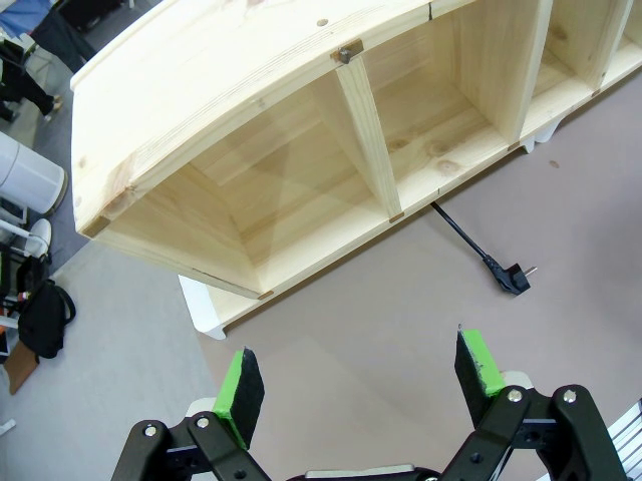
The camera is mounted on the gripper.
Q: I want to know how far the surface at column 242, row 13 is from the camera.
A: Around 215 mm.
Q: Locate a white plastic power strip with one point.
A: No white plastic power strip in view.
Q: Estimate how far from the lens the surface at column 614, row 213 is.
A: Around 402 mm.
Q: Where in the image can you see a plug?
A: column 512, row 278
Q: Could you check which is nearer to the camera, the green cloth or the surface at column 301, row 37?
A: Not found.
